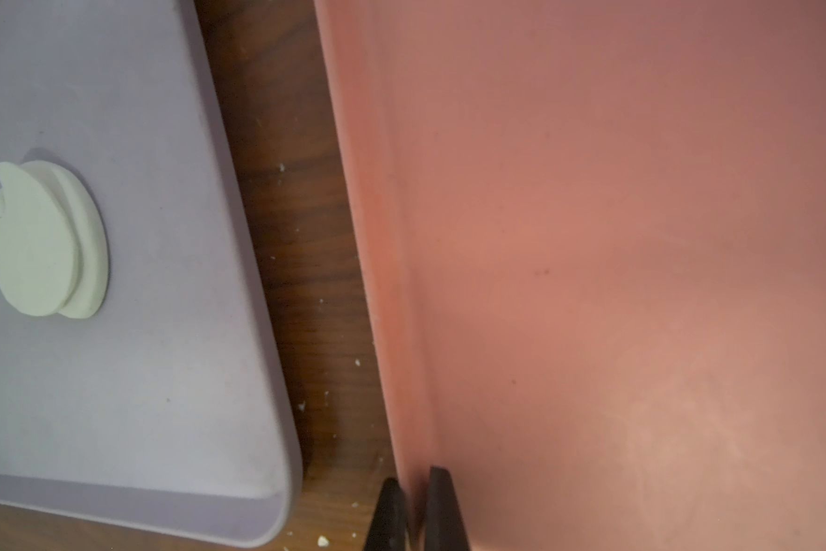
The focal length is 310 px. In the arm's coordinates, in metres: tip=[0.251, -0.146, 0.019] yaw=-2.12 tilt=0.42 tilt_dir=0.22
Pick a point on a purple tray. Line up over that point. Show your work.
Purple tray: at (143, 389)
Going straight down, the gripper lands at: (403, 450)
Offset right in the image ≈ -0.122 m
Offset up in the image ≈ 0.002 m
Image right, in the arm's axes = (cos(yaw), sin(yaw)) = (cos(-2.12), sin(-2.12)) = (-0.522, -0.853)
Image up, in the arm's axes = (-sin(yaw), cos(yaw)) = (0.853, -0.522)
Move = offset right × image right + offset up × image up = -0.122 × (-0.522, -0.853) + 0.002 × (0.853, -0.522) = (0.065, 0.103) m
Goal = tip + move = (0.251, -0.146) + (0.065, 0.103) = (0.316, -0.043) m
Distance to move = √(0.065² + 0.103²) = 0.122 m
Lined up before moving (within 0.02 m)? 0.122 ≥ 0.02, so no
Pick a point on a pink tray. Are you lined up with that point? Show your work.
Pink tray: at (629, 244)
Going straight down, the gripper lands at: (403, 450)
Offset right in the image ≈ 0.054 m
Offset up in the image ≈ 0.063 m
Image right, in the arm's axes = (cos(yaw), sin(yaw)) = (cos(-2.12), sin(-2.12)) = (-0.522, -0.853)
Image up, in the arm's axes = (-sin(yaw), cos(yaw)) = (0.853, -0.522)
Move = offset right × image right + offset up × image up = 0.054 × (-0.522, -0.853) + 0.063 × (0.853, -0.522) = (0.026, -0.079) m
Goal = tip + move = (0.251, -0.146) + (0.026, -0.079) = (0.277, -0.225) m
Distance to move = √(0.026² + (-0.079)²) = 0.083 m
Lined up (within 0.02 m)? 0.083 ≥ 0.02, so no
